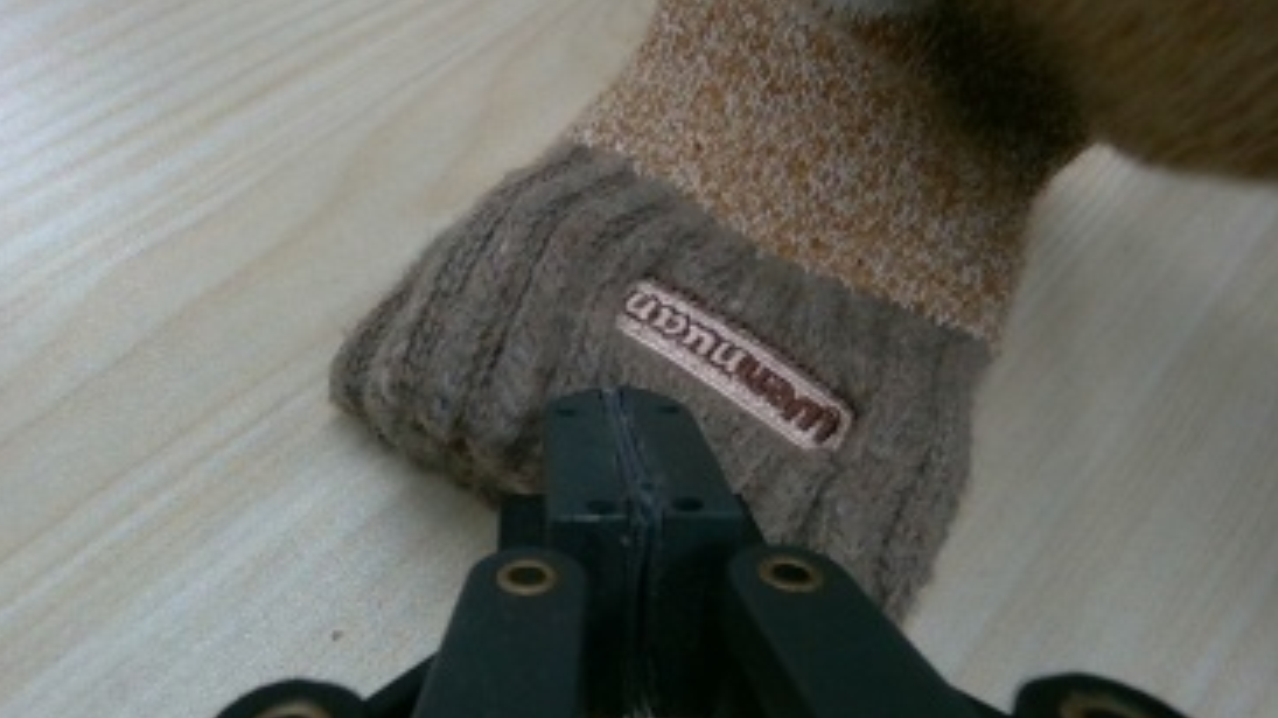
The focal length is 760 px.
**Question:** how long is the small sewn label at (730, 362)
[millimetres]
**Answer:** 37 millimetres.

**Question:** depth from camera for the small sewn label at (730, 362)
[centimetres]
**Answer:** 11.5 centimetres.

